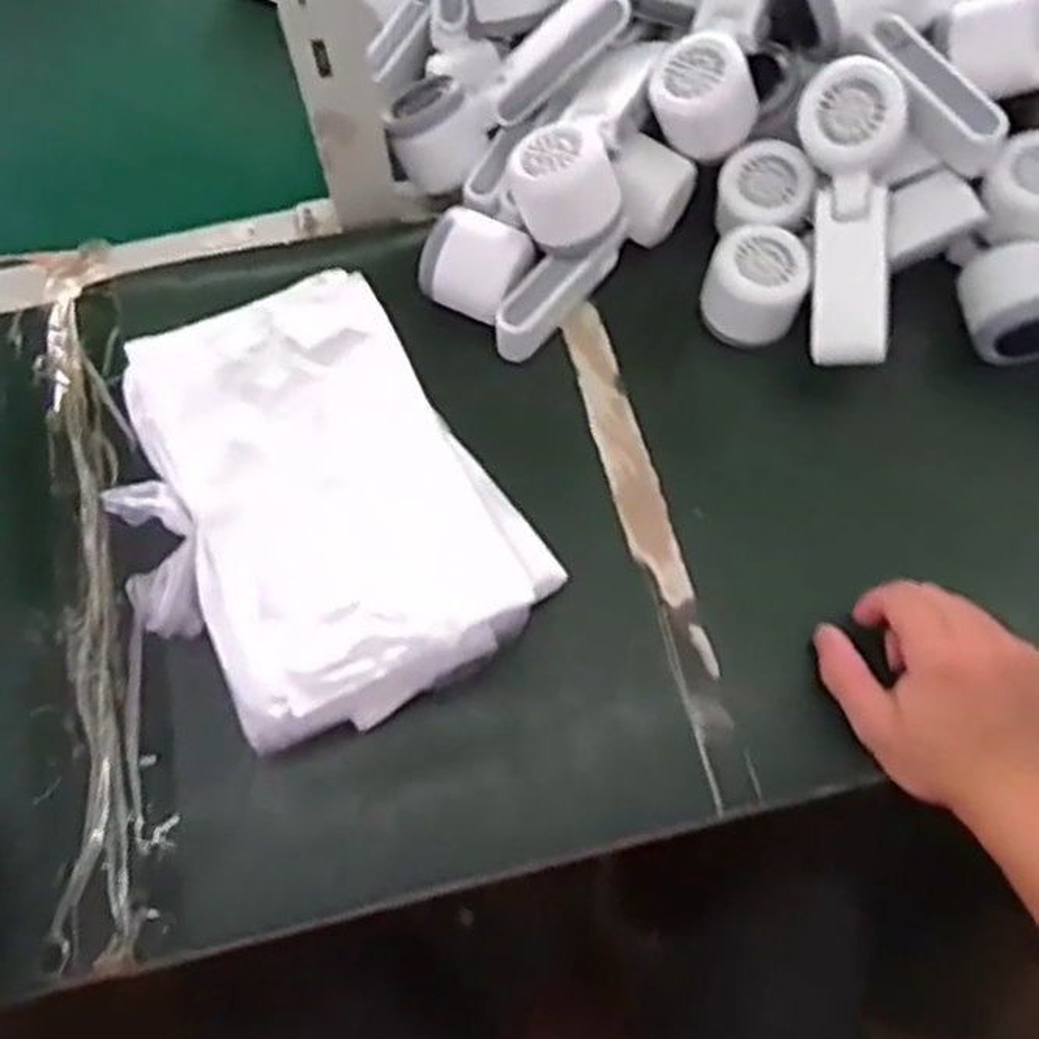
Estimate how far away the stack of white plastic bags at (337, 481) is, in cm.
52.8
